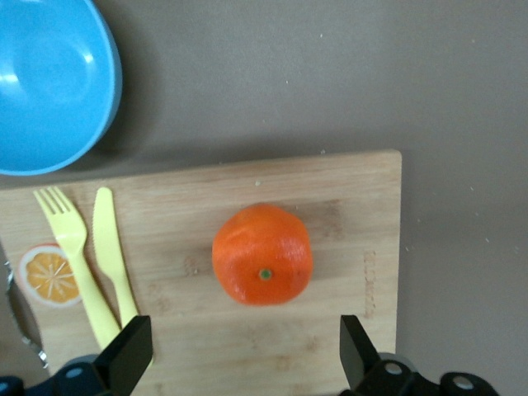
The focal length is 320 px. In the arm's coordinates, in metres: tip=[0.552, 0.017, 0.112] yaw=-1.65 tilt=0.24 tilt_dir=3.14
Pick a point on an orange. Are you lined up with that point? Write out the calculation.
Orange: pixel (262, 261)
Spot straight below the gripper: (249, 272)
Gap right in the picture: about 0.009 m
Gap up in the picture: about 0.008 m
Picture right, in the arm's axes = (cos(yaw), sin(yaw)) = (cos(-1.65), sin(-1.65)) = (-0.079, -0.997)
Picture up, in the arm's axes = (-sin(yaw), cos(yaw)) = (0.997, -0.079)
Move = gap right * picture right + gap up * picture up = 0.009 * (-0.079, -0.997) + 0.008 * (0.997, -0.079) = (0.007, -0.010) m
Target = tip + move = (0.552, 0.017) + (0.007, -0.010) = (0.559, 0.007) m
Length of the move = sqrt(0.007^2 + (-0.010)^2) = 0.012 m
Lined up (within 0.02 m)? 0.012 < 0.02, so yes
